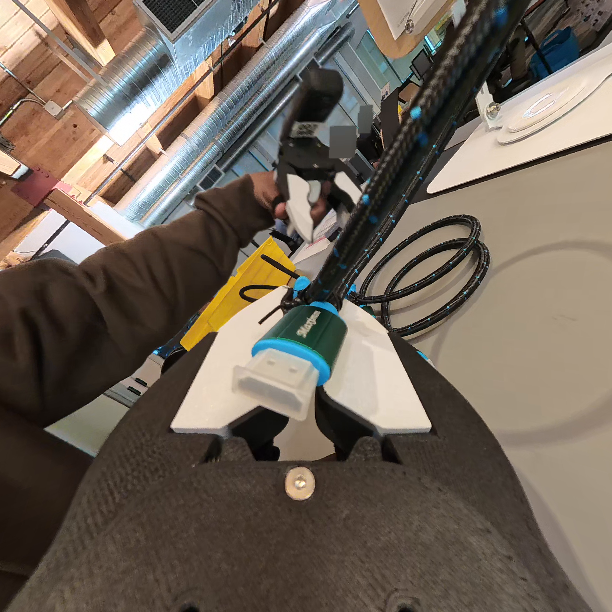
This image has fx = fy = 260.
1. Could you estimate how far the green plug located at 311,331 is from the camera?
A: 274 mm
B: 73 mm
C: 141 mm
B
2. In this picture, how far from the camera is the white board located at 530,126?
A: 55 mm
B: 92 mm
C: 258 mm
D: 154 mm
C
3. How far from the camera would you say the surface at 89,188 is?
A: 1018 mm
B: 1968 mm
C: 7361 mm
D: 3806 mm
D
4. Say which is more distant from the camera: the surface at 32,329 or the surface at 505,398.
A: the surface at 32,329
B: the surface at 505,398
A
5. Is the surface at 346,271 out past 60 mm from the camera?
A: No
B: Yes
B
6. What is the depth value of the surface at 436,399?
A: 71 mm
B: 115 mm
C: 27 mm
D: 43 mm
A
7. From the green plug located at 311,331, how far is the white board located at 530,126?
A: 346 mm
B: 175 mm
A
